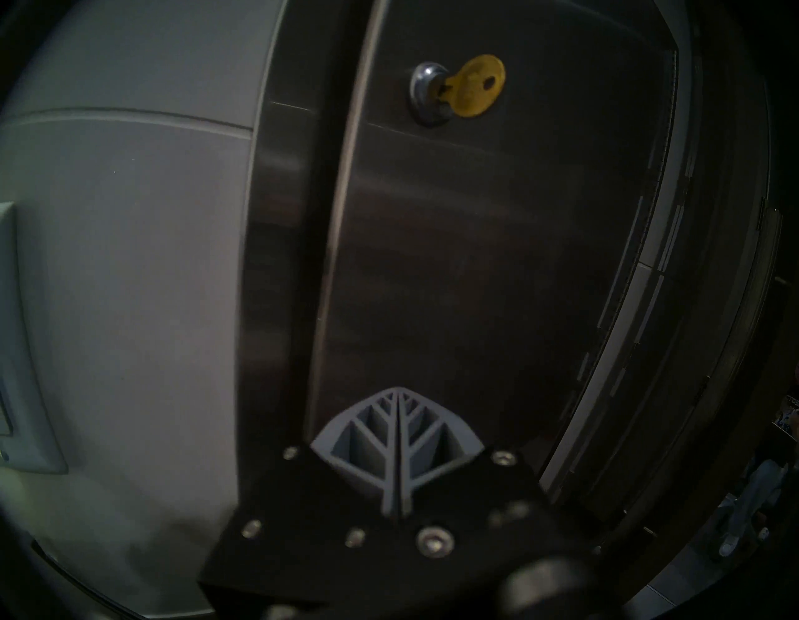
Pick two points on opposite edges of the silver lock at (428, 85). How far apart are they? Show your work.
True size ≈ 2.8 cm
Edges: (427, 61), (430, 126)
Size in pixels = √((430 − 427)² + (126 − 61)²) = 65 px
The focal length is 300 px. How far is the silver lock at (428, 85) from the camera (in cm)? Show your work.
Distance = focal length × true size ÷ size in pixels = 300 × 2.8 ÷ 65 = 12.9 cm
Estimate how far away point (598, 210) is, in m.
0.242
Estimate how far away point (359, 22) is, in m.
0.099
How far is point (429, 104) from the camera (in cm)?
12.4
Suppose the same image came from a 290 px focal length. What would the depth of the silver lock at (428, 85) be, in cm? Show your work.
Distance = focal length × true size ÷ size in pixels = 290 × 2.8 ÷ 65 = 12.5 cm
